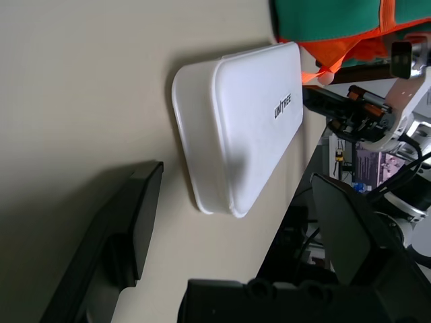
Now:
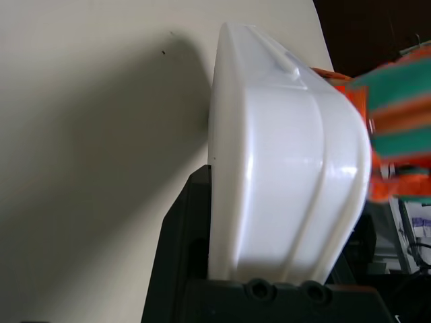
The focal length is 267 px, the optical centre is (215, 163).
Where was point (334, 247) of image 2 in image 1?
moved
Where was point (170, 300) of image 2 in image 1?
on the gripper
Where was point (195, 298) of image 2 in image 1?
on the gripper
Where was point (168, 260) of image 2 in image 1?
on the gripper
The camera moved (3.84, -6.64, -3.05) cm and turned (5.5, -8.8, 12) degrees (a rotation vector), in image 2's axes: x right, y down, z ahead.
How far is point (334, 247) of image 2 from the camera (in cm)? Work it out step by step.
Same point in image 1: it moved, so can't triangulate
Depth ≈ 7.1 cm
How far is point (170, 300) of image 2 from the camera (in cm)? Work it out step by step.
Same point in image 1: it moves with the camera, so can't triangulate
Depth ≈ 6.7 cm
